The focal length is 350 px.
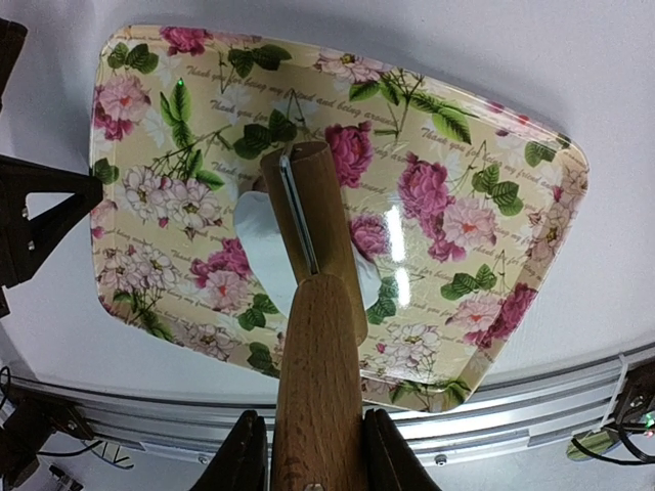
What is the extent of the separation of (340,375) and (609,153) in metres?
0.206

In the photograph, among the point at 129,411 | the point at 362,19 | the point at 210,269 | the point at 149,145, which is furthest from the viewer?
the point at 129,411

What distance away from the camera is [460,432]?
25.3 cm

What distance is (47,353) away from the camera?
0.315 metres

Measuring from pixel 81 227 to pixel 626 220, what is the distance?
39.5 centimetres

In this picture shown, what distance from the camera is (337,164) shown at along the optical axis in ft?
0.612

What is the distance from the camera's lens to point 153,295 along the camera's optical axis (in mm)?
242

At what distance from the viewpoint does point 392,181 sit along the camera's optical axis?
0.613 feet

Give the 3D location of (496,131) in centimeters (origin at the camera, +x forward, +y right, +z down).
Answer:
(16.8, 9.6, -6.2)

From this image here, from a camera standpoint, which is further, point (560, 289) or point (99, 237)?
point (99, 237)

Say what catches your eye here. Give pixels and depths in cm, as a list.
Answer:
- wooden rolling pin [318,389]: 8.9 cm
- dough [264,251]: 19.8 cm

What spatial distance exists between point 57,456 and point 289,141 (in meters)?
0.697

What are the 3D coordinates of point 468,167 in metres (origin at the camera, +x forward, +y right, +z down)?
(0.179, 0.081, -0.043)

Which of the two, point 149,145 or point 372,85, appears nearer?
point 372,85

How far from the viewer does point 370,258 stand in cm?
20.8

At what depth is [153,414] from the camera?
0.996 feet

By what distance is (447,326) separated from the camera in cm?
22.3

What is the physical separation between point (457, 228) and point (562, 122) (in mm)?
90
